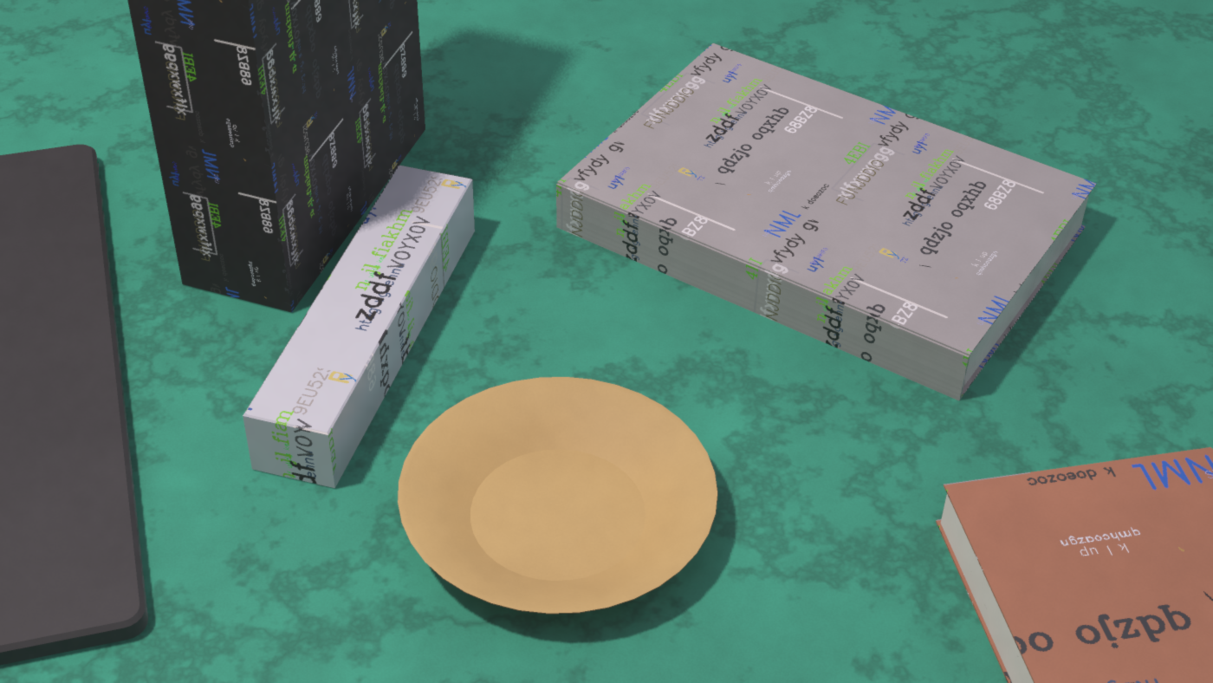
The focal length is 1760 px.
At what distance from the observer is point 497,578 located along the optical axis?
756 mm

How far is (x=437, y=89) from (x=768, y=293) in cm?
26.9

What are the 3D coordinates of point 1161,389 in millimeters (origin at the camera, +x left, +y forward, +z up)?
(-273, 865, -24)

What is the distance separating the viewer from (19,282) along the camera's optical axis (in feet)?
2.920

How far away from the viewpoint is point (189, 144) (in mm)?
840

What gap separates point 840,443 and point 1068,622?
0.151m

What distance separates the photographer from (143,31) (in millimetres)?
803

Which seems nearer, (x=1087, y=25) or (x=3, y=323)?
(x=3, y=323)

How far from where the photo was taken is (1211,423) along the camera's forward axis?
2.782ft

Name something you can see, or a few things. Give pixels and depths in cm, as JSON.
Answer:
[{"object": "box", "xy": [360, 328], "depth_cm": 83.3}]

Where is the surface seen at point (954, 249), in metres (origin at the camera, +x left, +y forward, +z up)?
(-0.177, 0.894, 0.047)

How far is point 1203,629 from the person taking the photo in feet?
2.376

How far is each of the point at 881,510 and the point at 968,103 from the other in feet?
1.101

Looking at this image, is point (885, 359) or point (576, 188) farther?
point (576, 188)

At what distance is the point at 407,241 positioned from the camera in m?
0.881

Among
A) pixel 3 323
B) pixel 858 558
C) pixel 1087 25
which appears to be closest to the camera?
pixel 858 558

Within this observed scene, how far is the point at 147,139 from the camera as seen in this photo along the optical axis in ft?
3.284

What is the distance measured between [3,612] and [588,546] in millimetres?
249
